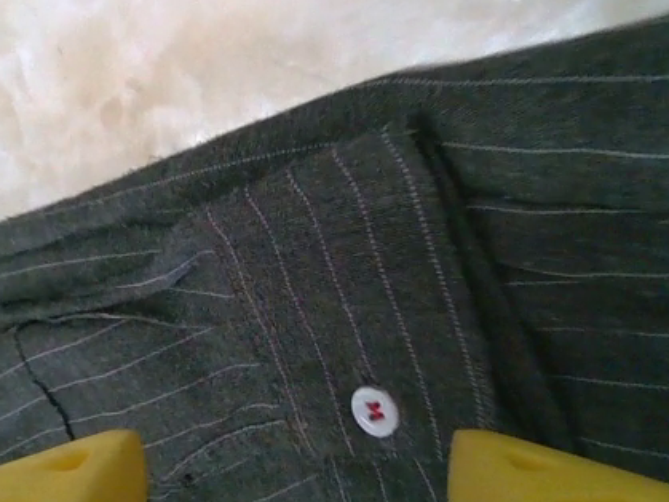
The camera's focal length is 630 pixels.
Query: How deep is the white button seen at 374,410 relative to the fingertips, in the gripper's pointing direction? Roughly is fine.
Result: 4 centimeters
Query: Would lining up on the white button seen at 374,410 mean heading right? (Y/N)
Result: Y
